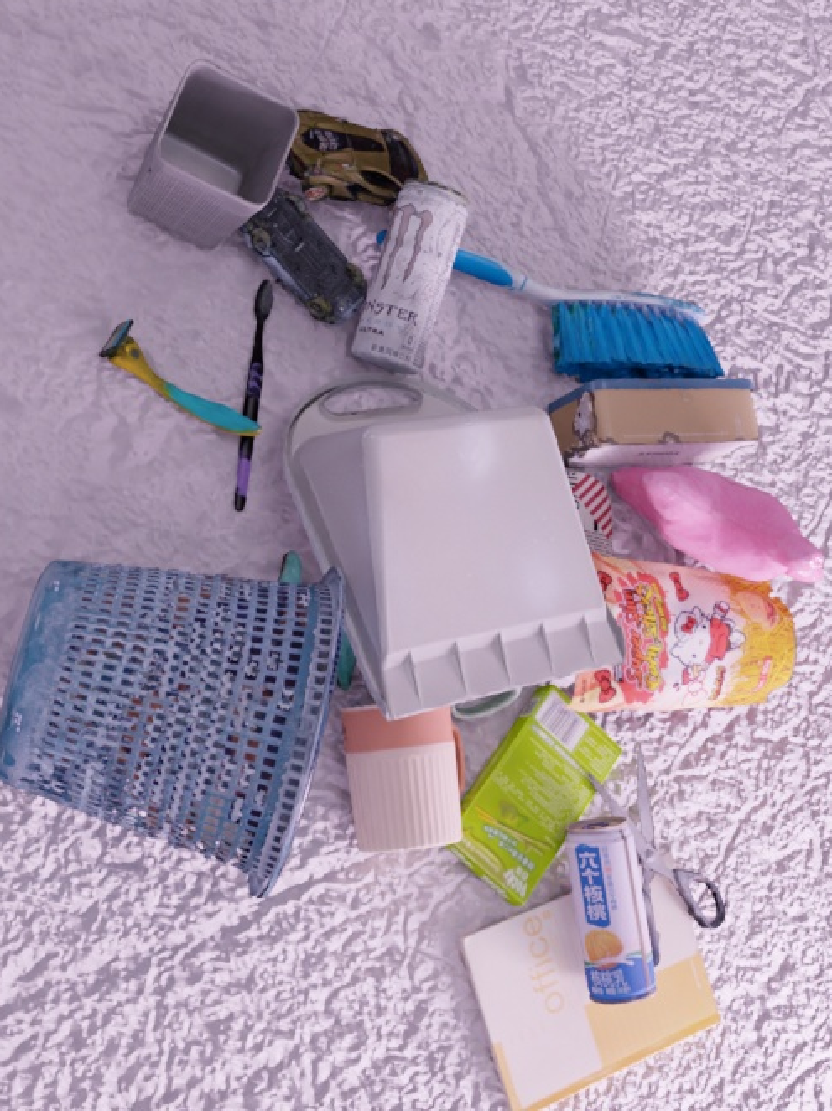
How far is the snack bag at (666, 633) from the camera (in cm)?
126.2
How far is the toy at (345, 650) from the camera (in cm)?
116.2
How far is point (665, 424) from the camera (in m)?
1.271
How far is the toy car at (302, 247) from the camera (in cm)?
121.5
